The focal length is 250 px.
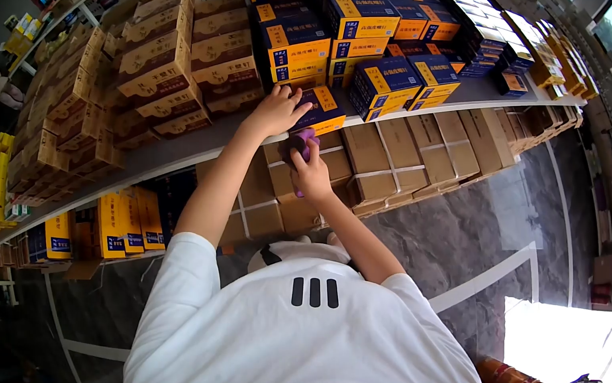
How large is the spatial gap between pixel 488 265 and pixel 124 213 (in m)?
2.647

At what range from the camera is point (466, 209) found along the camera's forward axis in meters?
1.659

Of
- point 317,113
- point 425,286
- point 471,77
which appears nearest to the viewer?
point 317,113

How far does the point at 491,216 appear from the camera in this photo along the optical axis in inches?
66.25

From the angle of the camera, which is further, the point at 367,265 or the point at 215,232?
the point at 367,265

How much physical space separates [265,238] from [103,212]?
891 mm

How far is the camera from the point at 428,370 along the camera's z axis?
0.179m

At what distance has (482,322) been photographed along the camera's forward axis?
1523 millimetres

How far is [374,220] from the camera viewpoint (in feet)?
5.176

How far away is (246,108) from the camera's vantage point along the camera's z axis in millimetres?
596

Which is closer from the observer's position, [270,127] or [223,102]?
[270,127]

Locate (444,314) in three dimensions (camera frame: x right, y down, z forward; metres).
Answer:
(1.097, 0.950, 1.517)

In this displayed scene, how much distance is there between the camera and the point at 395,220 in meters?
1.576

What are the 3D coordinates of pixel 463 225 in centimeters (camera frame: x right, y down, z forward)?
(124.6, 25.6, 162.2)

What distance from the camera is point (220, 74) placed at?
0.450 metres

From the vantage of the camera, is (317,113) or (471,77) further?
(471,77)

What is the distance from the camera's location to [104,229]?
2.724 ft

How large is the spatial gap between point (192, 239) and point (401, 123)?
2.745ft

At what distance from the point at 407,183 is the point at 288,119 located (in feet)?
1.830

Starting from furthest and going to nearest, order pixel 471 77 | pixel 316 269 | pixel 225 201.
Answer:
pixel 471 77 > pixel 225 201 > pixel 316 269

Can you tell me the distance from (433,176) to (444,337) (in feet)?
2.357

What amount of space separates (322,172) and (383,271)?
0.227 metres

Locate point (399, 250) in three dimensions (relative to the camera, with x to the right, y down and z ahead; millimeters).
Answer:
(663, 406, 1595)
